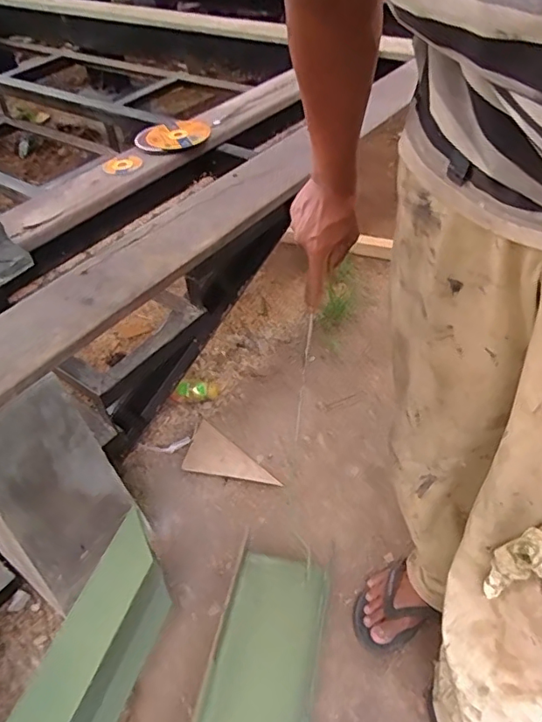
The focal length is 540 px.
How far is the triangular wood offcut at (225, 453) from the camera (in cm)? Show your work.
Endpoints: (201, 420), (281, 487)
True span ≈ 23.4 cm
Span in the image = √((281 - 201)² + (487 - 420)²) = 104 px
Depth = focal length × true span / span in the image = 540 × 23.4 / 104 = 121.5 cm
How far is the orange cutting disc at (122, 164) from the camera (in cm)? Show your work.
Endpoints: (102, 167), (143, 162)
True span ≈ 6.4 cm
Span in the image = √((143 - 102)² + (167 - 162)²) = 41 px
Depth = focal length × true span / span in the image = 540 × 6.4 / 41 = 84.3 cm
